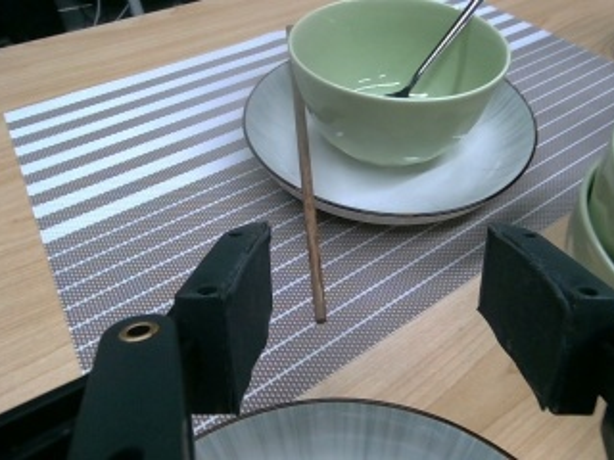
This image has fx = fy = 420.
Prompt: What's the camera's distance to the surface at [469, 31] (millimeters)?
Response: Approximately 249 mm

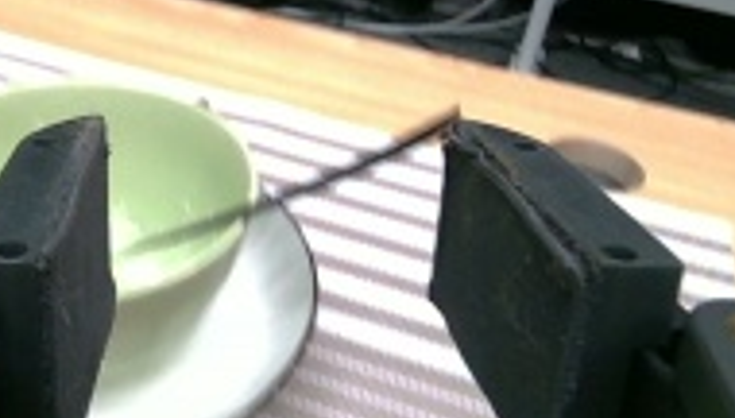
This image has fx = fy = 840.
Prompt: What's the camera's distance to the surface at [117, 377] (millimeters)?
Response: Approximately 263 mm

